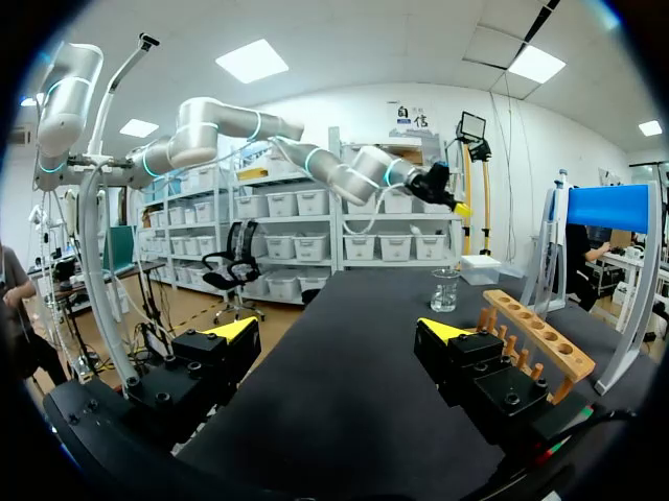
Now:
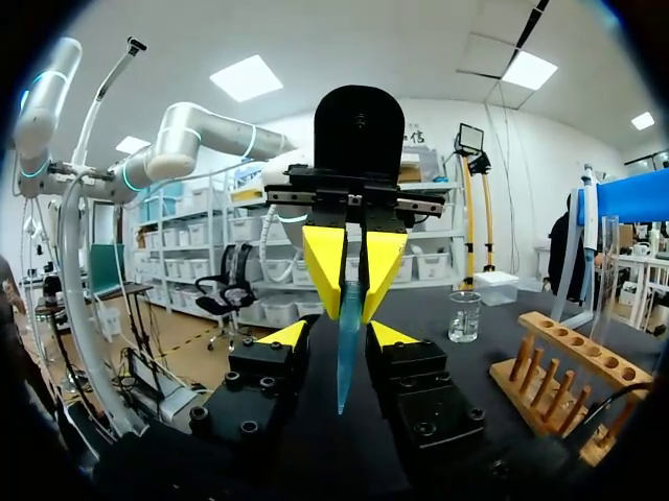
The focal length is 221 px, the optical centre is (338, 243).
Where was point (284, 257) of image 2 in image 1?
[289, 233]
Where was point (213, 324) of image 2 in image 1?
[219, 299]
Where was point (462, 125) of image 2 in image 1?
[464, 113]
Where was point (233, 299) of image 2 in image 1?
[239, 273]
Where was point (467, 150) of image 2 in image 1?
[469, 138]
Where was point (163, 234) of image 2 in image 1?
[169, 213]
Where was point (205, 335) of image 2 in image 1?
[211, 310]
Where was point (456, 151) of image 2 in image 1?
[457, 138]
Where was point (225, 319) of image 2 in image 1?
[230, 294]
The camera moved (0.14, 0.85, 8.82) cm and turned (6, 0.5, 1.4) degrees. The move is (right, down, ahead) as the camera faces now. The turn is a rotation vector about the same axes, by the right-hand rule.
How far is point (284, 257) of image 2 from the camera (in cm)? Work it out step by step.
Same point in image 1: (289, 233)
Lens distortion: small
With the camera's turn undone = (289, 233) rotated by (-6, -0.5, -1.4) degrees = (287, 257)
Parallax in x = 287 - 284 = 3 px, too small to triangulate
Estimated depth ≈ 241.0 cm
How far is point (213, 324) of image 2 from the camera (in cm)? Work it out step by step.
Same point in image 1: (219, 299)
Lens distortion: too large to triangulate
Estimated depth ≈ 220.9 cm
